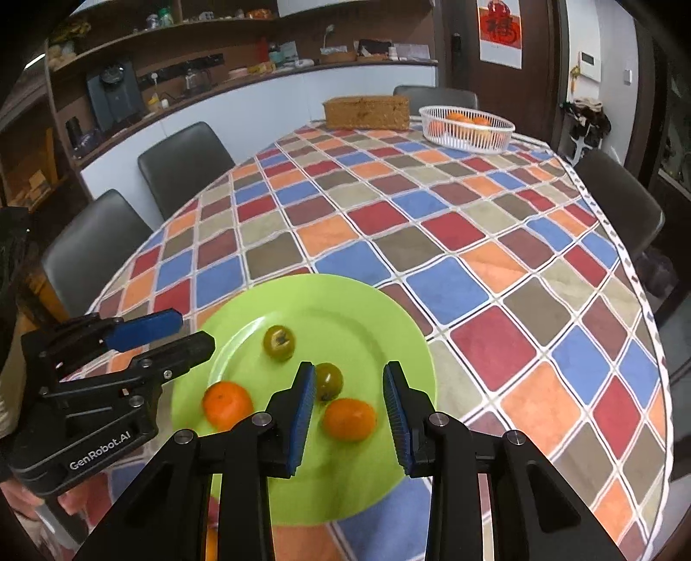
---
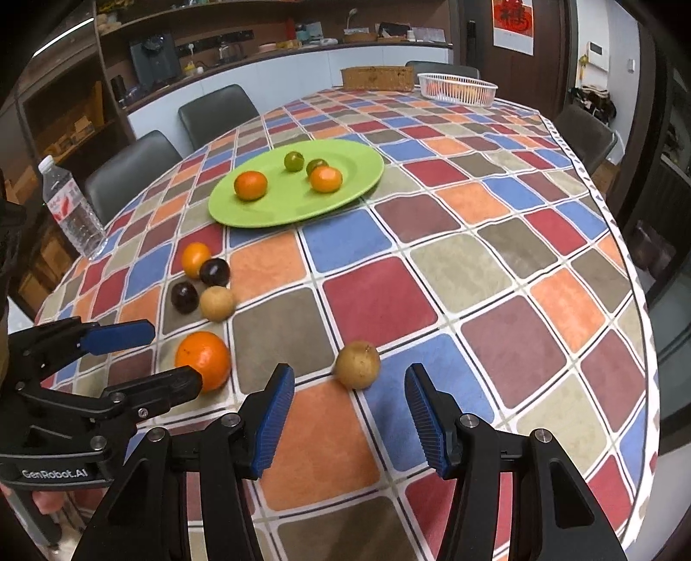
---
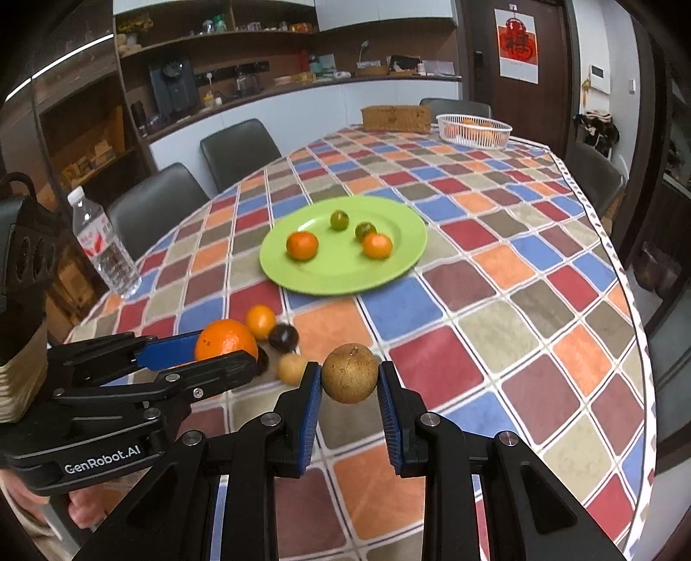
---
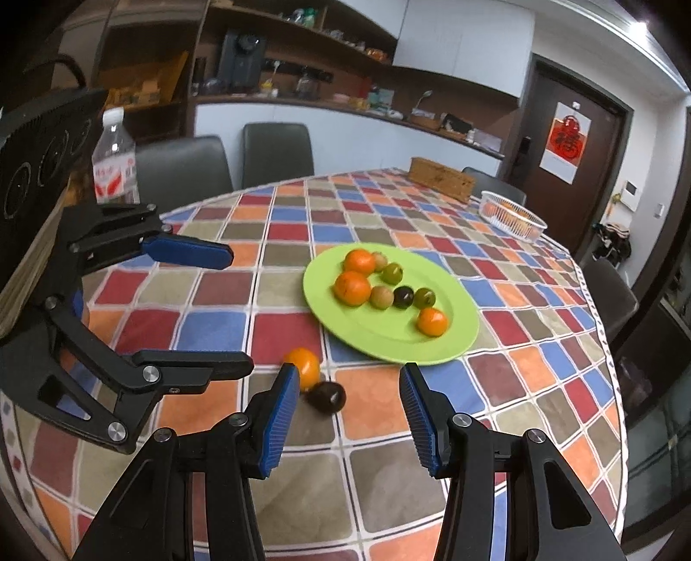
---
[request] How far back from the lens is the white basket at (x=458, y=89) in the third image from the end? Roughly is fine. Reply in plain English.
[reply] Close to 55 centimetres.
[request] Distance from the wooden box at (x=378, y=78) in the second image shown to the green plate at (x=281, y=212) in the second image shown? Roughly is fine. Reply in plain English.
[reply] About 83 centimetres, straight-line.
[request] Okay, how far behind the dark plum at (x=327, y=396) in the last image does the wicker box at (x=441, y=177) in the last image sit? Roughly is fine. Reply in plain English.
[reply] 68 centimetres farther.
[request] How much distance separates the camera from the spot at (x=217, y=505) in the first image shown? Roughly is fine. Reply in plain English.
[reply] Close to 14 centimetres.
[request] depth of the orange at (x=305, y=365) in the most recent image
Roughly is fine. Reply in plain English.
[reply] About 20 centimetres.
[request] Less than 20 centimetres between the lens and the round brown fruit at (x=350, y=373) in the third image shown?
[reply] yes
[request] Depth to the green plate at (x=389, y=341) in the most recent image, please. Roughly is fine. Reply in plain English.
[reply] Looks like 26 centimetres.
